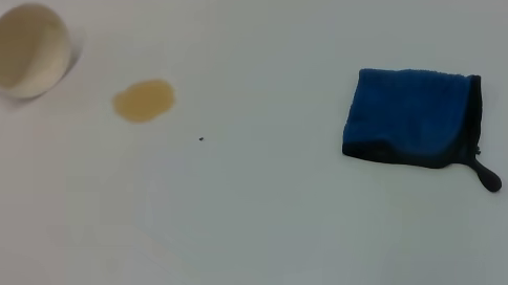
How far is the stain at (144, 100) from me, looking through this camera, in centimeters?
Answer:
62.4 cm.
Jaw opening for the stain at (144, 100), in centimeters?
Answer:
5.8 cm.
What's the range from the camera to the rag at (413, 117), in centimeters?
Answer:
59.6 cm.
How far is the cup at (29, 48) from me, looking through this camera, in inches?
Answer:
25.0 in.
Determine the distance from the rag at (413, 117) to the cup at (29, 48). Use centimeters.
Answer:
38.3 cm.
